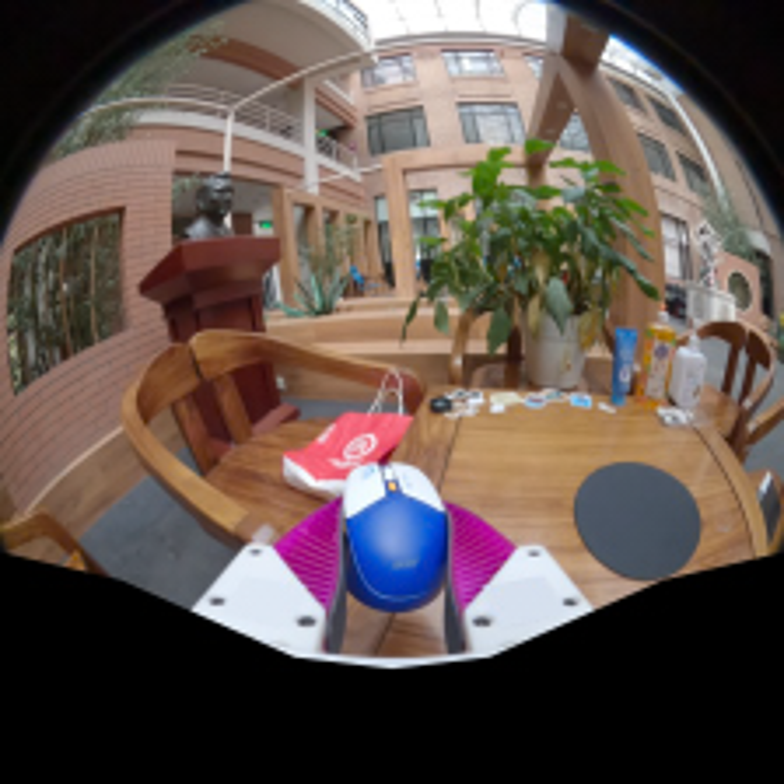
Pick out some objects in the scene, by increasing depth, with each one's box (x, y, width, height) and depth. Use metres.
1. blue tube: [612, 329, 25, 77], 0.461 m
2. wooden chair: [122, 329, 305, 217], 0.637 m
3. red paper bag: [284, 374, 129, 123], 0.644 m
4. dark bust statue: [182, 172, 52, 66], 1.071 m
5. red wooden pedestal: [140, 234, 158, 214], 1.185 m
6. wooden chair: [448, 312, 77, 76], 1.229 m

